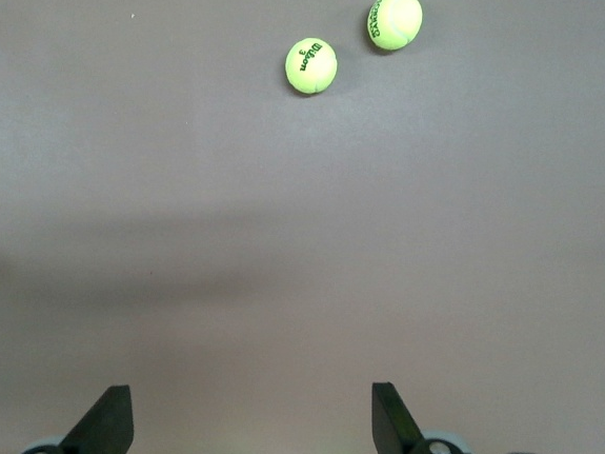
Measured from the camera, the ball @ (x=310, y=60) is 516 millimeters away.
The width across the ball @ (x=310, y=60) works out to 68 millimeters.
